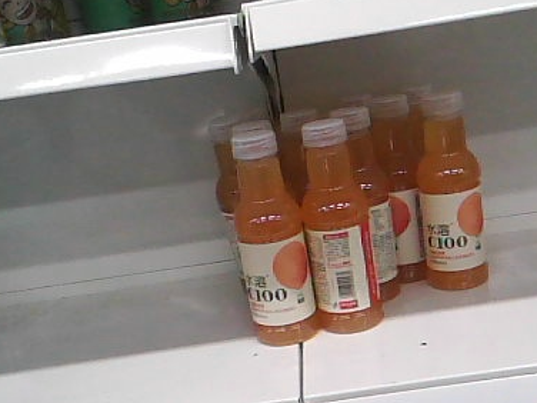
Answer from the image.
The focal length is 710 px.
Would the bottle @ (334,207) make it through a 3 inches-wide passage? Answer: yes
